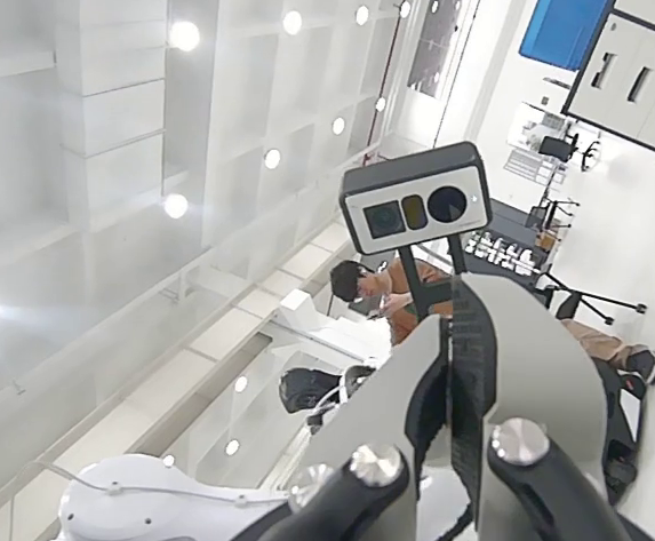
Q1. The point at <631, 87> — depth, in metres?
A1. Maybe 1.910 m.

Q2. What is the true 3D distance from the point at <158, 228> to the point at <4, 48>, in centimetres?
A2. Around 169.1 cm, point to point.

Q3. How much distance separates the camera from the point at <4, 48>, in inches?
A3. Roughly 132.6 in.

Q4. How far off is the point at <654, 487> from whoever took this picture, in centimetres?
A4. Depth: 183.6 cm.

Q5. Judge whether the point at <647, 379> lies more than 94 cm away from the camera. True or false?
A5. True

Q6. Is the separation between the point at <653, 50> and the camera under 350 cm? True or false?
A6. True

